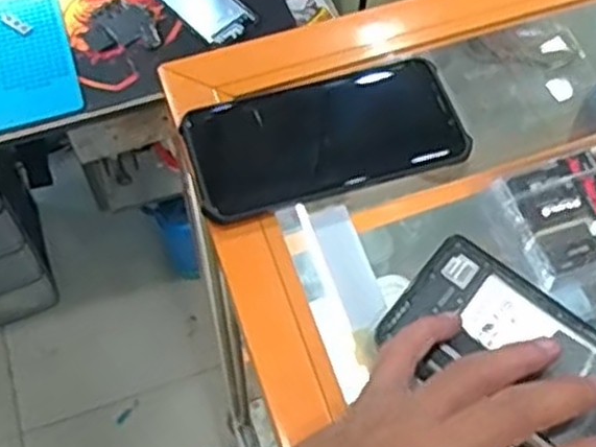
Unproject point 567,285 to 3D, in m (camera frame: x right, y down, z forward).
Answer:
(0.225, 0.050, 0.684)

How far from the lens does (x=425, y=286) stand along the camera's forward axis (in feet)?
1.338

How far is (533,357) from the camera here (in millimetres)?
372

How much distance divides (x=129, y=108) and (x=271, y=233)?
1.887 ft

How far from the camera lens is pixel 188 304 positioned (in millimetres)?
1539

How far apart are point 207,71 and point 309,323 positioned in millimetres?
156

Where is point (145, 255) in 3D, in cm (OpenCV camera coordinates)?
(-32.7, 6.5, 173.5)

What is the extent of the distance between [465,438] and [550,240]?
0.376m

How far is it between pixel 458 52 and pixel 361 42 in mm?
302

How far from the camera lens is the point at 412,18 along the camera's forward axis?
0.491 metres

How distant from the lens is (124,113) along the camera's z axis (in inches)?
37.65

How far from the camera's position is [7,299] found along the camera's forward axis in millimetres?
1444

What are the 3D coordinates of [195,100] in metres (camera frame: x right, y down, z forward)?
(-0.057, -0.069, 0.445)

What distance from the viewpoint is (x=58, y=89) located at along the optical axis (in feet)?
3.022

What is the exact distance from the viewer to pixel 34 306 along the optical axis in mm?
1505

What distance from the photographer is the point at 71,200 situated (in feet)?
5.431

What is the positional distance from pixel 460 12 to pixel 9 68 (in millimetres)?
619
